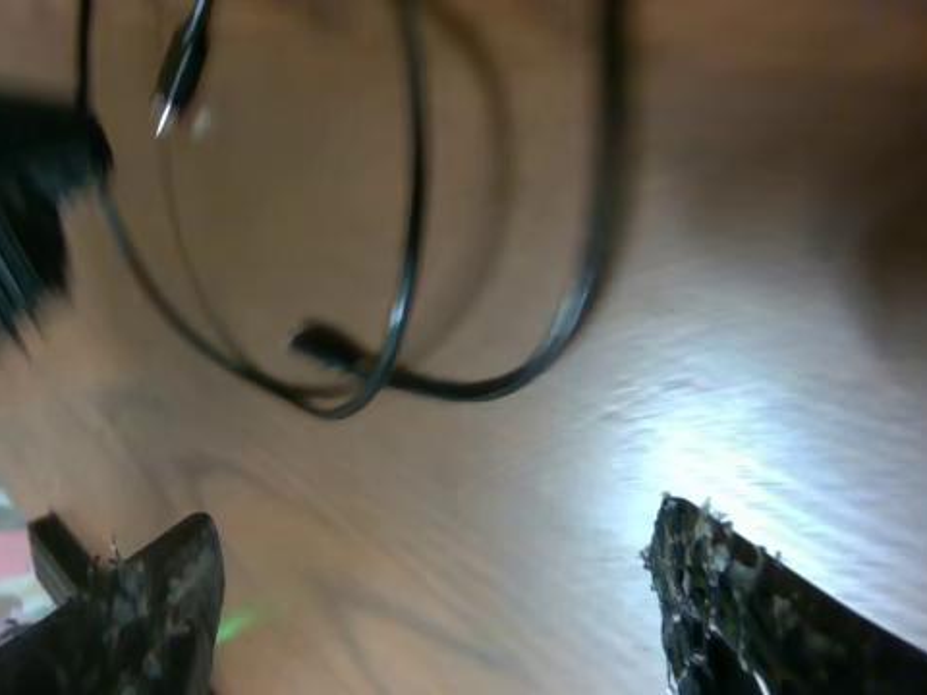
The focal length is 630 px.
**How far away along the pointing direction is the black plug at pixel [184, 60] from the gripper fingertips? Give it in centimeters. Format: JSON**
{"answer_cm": 19.6}

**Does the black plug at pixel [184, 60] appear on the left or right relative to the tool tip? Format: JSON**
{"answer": "left"}

